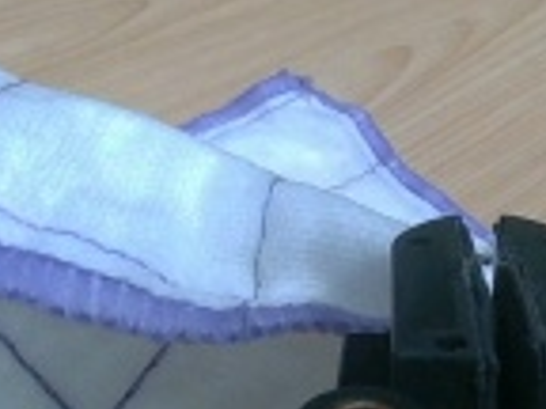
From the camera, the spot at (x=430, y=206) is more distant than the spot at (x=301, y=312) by 123 mm.
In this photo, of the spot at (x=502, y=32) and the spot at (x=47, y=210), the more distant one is the spot at (x=502, y=32).
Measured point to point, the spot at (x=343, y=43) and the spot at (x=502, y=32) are 68 mm apart.
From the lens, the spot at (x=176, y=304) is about 122 mm away.
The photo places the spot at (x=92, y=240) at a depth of 128 mm.
